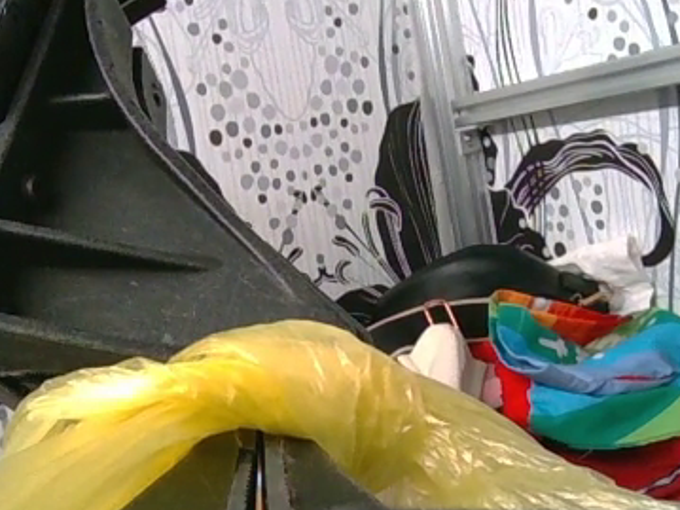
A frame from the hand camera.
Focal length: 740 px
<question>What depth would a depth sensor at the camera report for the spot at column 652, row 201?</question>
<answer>69.6cm</answer>
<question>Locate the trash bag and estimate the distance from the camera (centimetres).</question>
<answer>column 292, row 389, 10.8cm</answer>
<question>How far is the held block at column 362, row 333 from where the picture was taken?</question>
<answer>I'd need a view that shows the held block, and this one doesn't.</answer>
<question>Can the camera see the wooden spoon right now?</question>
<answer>No</answer>
